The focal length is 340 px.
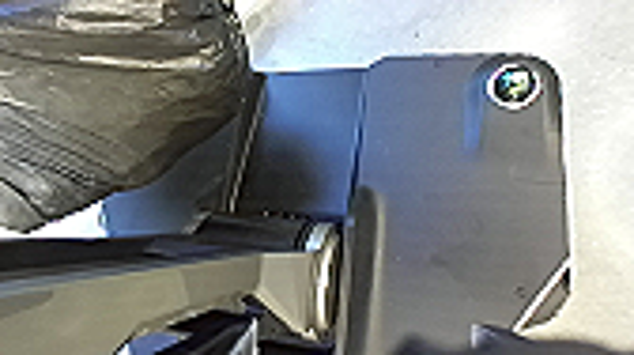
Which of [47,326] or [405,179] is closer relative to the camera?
[47,326]

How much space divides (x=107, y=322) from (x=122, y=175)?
0.22m

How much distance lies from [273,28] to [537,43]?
0.59 m

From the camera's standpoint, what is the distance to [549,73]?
376mm

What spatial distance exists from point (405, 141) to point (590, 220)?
0.46 metres

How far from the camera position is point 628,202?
2.007 ft

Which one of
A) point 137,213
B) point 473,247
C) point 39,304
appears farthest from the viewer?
point 137,213

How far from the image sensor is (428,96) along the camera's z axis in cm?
41.9

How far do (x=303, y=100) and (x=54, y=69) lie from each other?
0.32 metres

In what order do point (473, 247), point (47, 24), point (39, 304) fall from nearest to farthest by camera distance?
point (39, 304) → point (47, 24) → point (473, 247)

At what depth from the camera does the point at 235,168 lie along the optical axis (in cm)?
51.2

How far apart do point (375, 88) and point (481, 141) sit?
145 millimetres

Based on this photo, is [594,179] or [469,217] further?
[594,179]

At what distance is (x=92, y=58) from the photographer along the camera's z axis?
0.28 meters

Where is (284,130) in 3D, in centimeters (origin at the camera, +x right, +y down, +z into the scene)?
(-4.7, -7.2, 52.2)

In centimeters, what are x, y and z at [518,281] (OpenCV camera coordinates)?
(20.9, 10.7, 35.1)

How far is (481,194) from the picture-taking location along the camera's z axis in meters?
0.38

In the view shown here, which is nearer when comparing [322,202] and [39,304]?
[39,304]

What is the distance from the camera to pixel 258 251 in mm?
262

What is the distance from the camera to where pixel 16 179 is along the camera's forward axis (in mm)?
300

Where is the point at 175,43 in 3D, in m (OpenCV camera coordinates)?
(-0.122, -0.116, 0.296)

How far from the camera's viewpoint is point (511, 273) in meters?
0.35

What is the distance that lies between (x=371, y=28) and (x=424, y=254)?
1.971 feet
